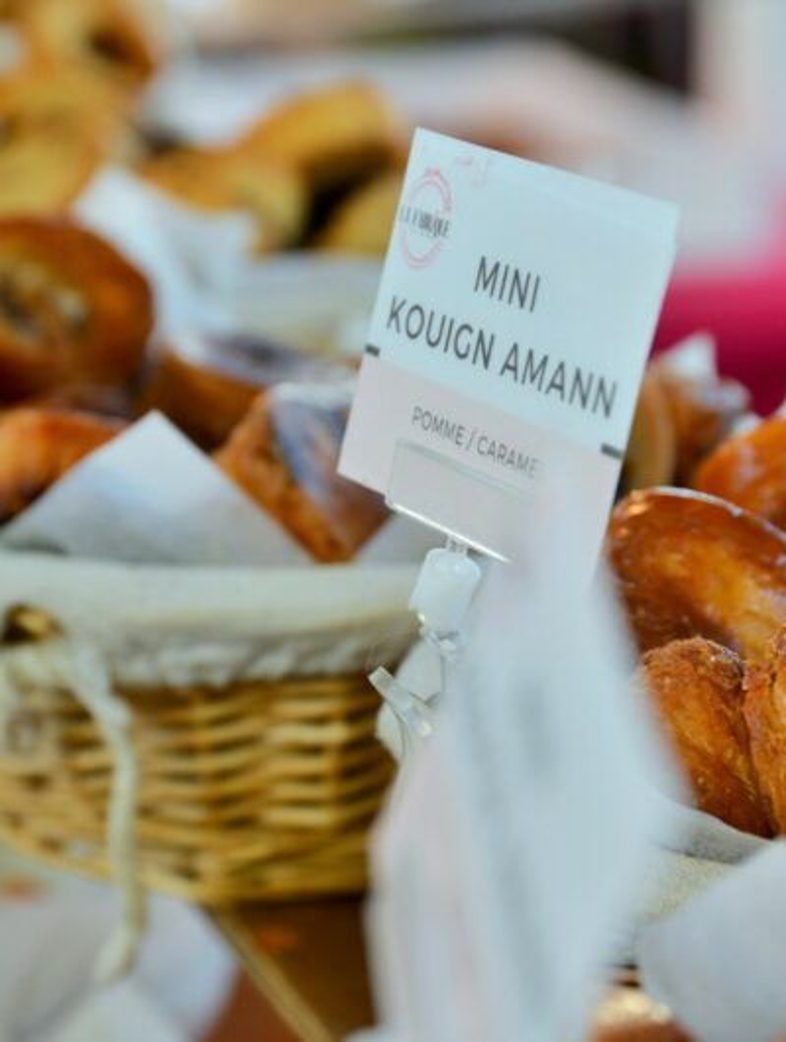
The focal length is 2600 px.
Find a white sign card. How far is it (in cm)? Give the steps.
Pixel: (505, 339)
Endpoints: (454, 531), (553, 170)
Size in pixels = sqrt((553 - 454)^2 + (531 - 170)^2) = 374 px
True size: about 9.0 cm
Depth = focal length * true size / size in pixels = 2600 * 9.0 / 374 = 62.6 cm
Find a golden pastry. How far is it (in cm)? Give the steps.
Pixel: (708, 728)
Endpoints: (674, 641), (755, 834)
Size in pixels = sqrt((755 - 674)^2 + (834 - 641)^2) = 209 px
True size: about 5.3 cm
Depth = focal length * true size / size in pixels = 2600 * 5.3 / 209 = 65.9 cm
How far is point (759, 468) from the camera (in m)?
0.788
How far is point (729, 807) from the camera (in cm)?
65.8
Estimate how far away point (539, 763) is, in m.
0.478
